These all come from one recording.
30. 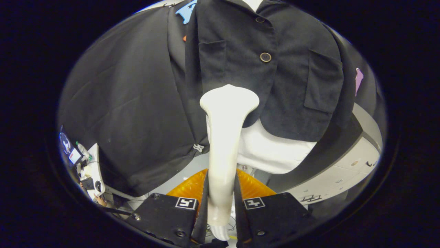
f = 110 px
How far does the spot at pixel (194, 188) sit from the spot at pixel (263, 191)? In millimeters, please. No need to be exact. Around 67 mm, point to point.
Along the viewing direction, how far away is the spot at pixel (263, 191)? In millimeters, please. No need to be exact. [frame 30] 80 mm, roughly.
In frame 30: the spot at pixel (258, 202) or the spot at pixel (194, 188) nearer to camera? The spot at pixel (258, 202).
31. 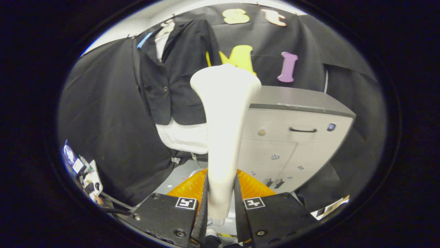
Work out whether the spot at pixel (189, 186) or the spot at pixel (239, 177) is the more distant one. The spot at pixel (239, 177) lies farther out.
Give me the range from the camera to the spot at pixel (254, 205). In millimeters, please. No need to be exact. Its depth is about 56 mm.
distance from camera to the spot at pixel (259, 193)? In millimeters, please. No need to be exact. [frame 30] Roughly 79 mm from the viewpoint.
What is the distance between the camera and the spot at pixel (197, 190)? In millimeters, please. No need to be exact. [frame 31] That's 87 mm.
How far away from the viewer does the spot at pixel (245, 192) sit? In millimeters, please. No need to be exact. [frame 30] Approximately 84 mm.
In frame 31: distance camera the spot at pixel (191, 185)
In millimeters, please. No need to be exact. I'd say 94 mm.
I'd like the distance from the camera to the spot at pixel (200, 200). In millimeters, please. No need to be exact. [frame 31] Maybe 71 mm.
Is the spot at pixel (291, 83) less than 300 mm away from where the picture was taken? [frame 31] No
